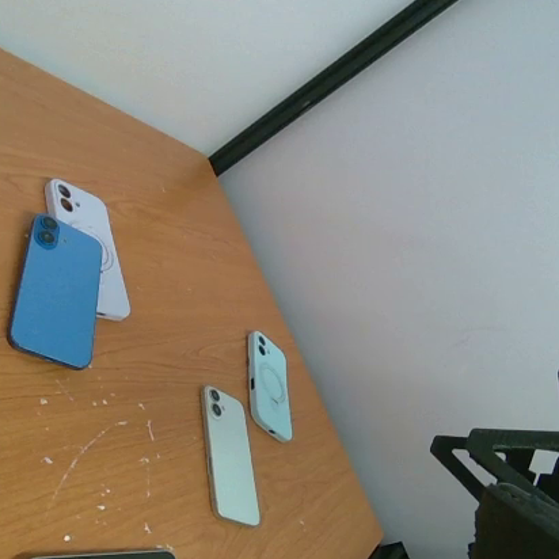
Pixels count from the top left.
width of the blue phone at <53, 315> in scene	68 mm.
